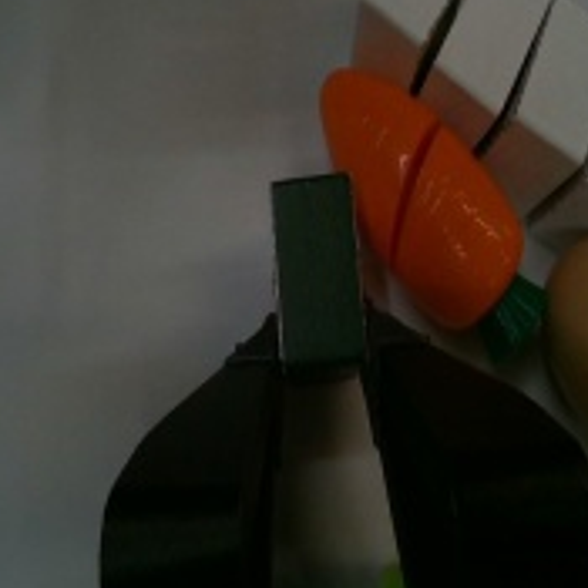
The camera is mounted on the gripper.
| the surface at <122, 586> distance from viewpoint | 7 cm |
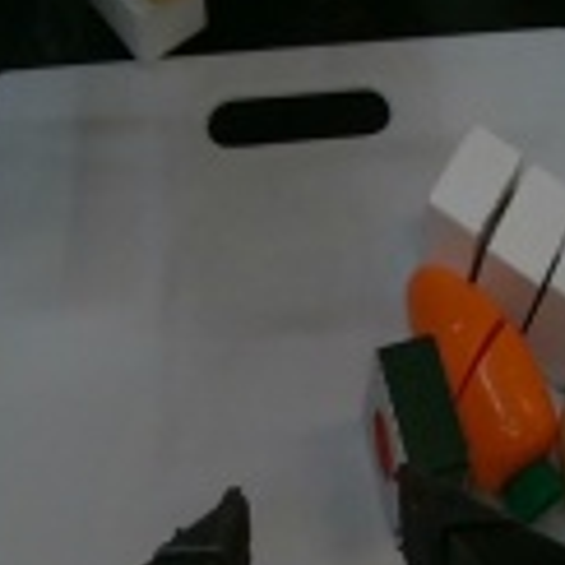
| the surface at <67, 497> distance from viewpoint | 24 cm |
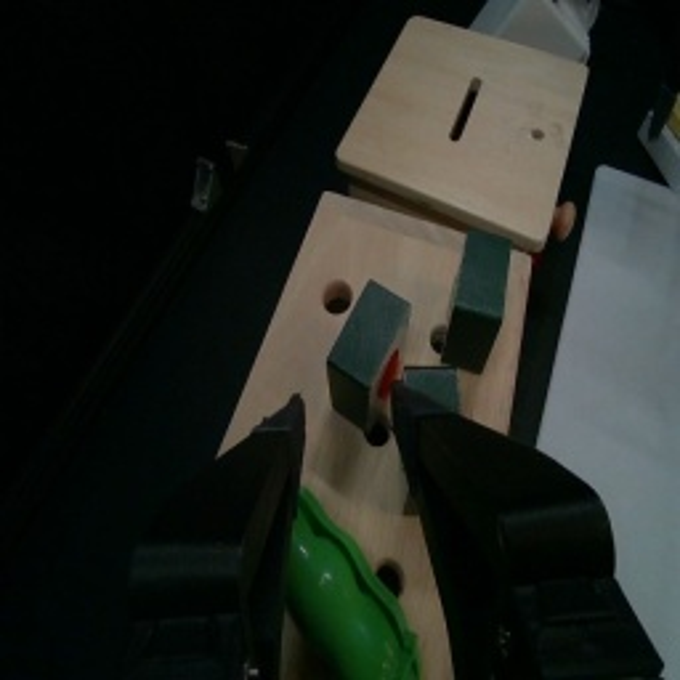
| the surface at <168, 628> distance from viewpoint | 7 cm |
